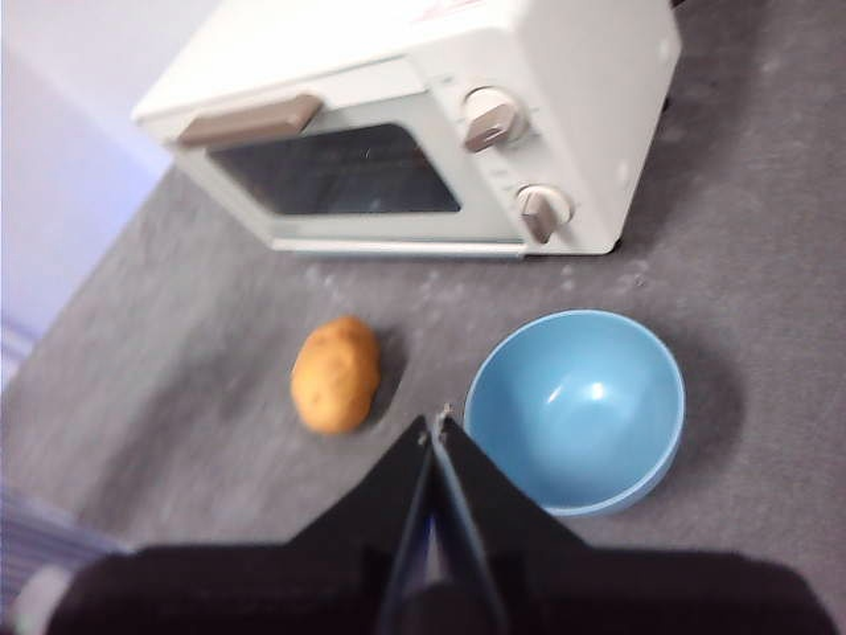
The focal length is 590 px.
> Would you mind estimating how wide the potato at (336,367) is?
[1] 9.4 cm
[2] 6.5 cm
2
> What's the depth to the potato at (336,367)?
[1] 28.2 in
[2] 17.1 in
2
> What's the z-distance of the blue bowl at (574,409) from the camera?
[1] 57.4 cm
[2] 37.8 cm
2
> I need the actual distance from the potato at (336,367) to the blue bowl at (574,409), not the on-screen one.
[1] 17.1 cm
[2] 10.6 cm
1
